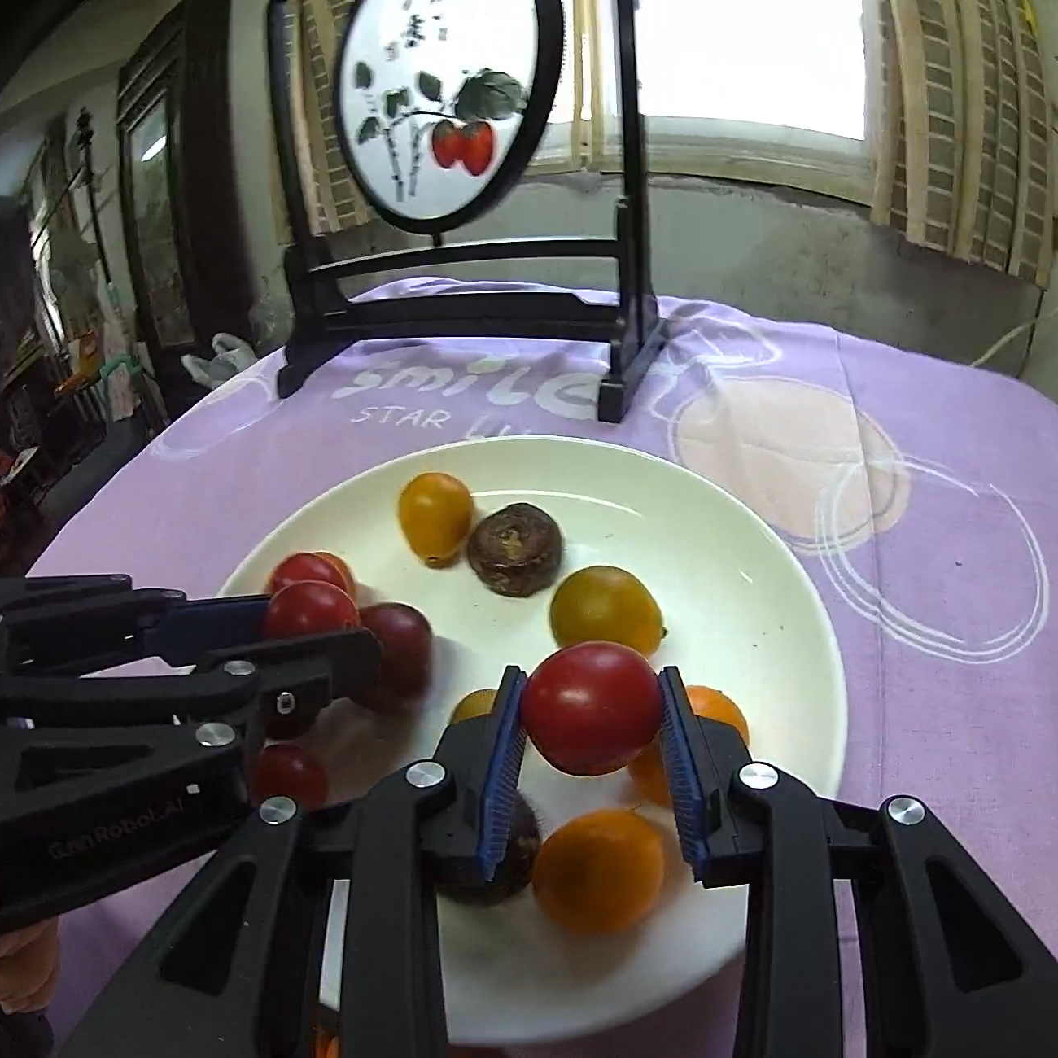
Between the black-framed ornament stand and the dark brown fruit seen at (514, 548), the greater distance from the camera belongs to the black-framed ornament stand.
The real-world distance between the white plate seen at (749, 630) and the black-framed ornament stand seen at (329, 321) is approximately 505 mm.
The true width of the dark brown fruit seen at (514, 548) is 40 mm.
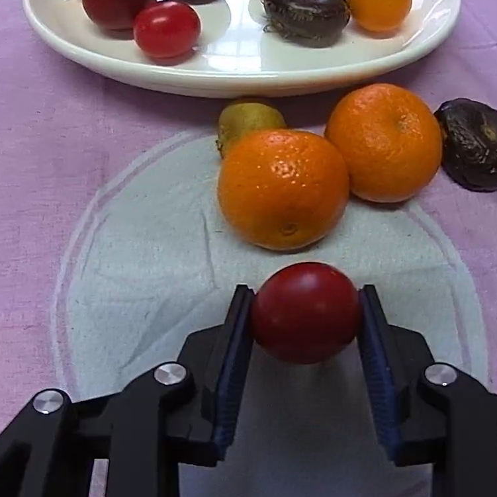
Between the white plate and the dark wrinkled fruit seen at (480, 140), the greater distance from the camera belongs to the white plate.
The real-world distance between the small red tomato seen at (308, 310) and the dark wrinkled fruit seen at (480, 140) is approximately 108 mm.
The true width of the small red tomato seen at (308, 310) is 29 mm.
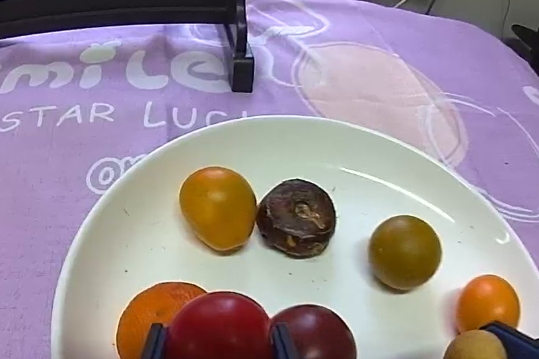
The real-world distance between the white plate seen at (133, 241) and the dark wrinkled fruit seen at (294, 217) is approximately 82 mm.
The true width of the dark wrinkled fruit seen at (294, 217) is 41 mm.
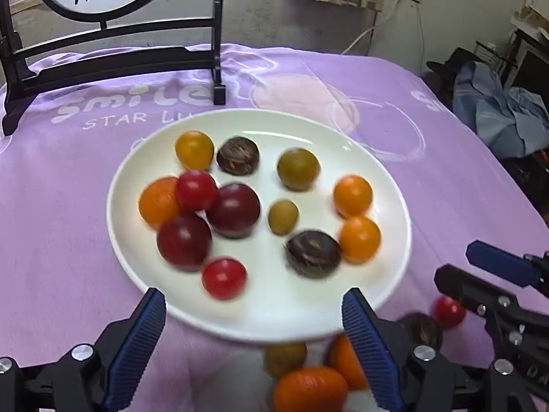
The real-world distance between the dark purple tomato seen at (185, 236) and the dark wrinkled fruit seen at (312, 251) is approximately 90 mm.
The true width of the dark purple tomato seen at (185, 236) is 36 mm.
